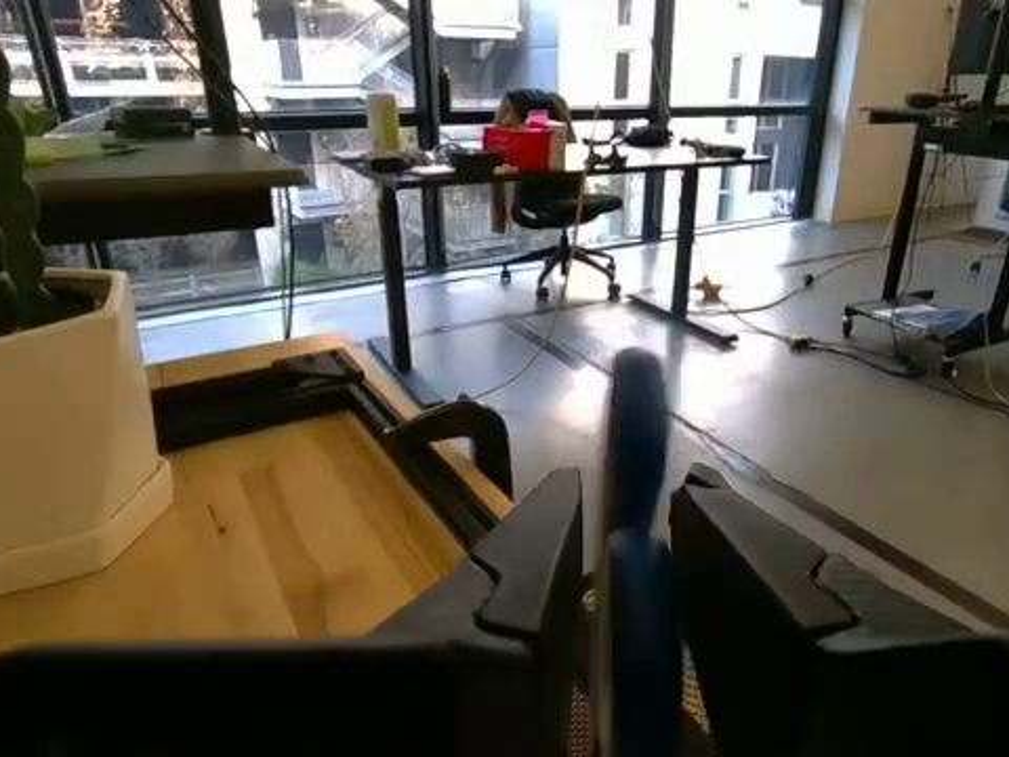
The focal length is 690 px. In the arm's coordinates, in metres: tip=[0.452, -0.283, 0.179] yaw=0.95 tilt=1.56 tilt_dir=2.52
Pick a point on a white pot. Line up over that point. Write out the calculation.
White pot: pixel (24, 469)
Spot straight below the gripper: (634, 497)
Error right in the picture ~ -0.272 m
Error up in the picture ~ 0.195 m
Picture right, in the arm's axes = (cos(yaw), sin(yaw)) = (cos(0.95), sin(0.95)) = (0.582, 0.813)
Picture up, in the arm's axes = (-sin(yaw), cos(yaw)) = (-0.813, 0.582)
Move = error right * picture right + error up * picture up = -0.272 * (0.582, 0.813) + 0.195 * (-0.813, 0.582) = (-0.317, -0.108) m
Target = tip + move = (0.452, -0.283) + (-0.317, -0.108) = (0.135, -0.391) m
Length of the move = sqrt((-0.317)**2 + (-0.108)**2) = 0.335 m
Lined up already (within 0.02 m)? 0.335 >= 0.02, so no
